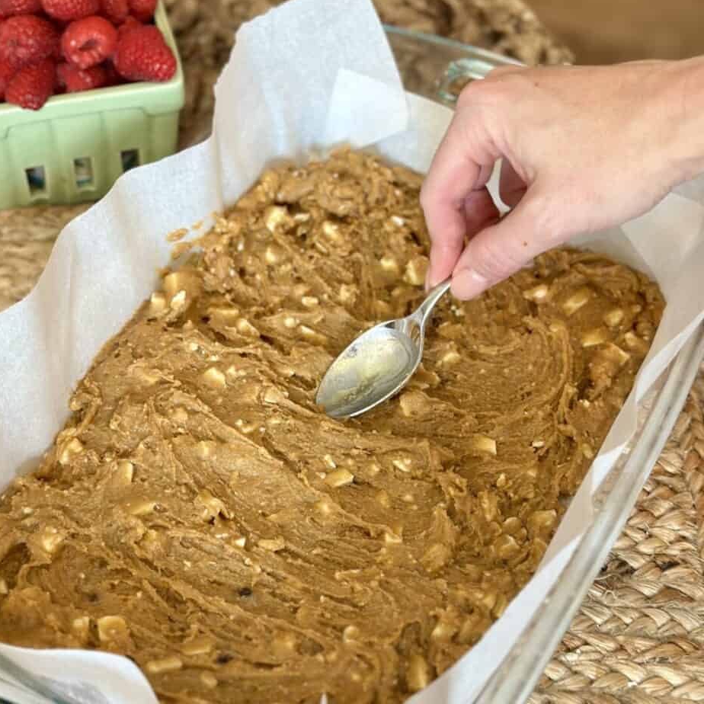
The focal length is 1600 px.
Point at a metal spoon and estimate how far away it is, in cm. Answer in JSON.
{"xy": [376, 363], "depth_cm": 61.7}
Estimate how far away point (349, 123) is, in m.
0.71
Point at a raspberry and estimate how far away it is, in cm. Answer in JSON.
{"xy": [27, 40], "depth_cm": 65.8}
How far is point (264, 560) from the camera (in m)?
0.57
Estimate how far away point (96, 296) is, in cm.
62.3
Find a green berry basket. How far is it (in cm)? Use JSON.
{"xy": [61, 127], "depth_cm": 68.2}
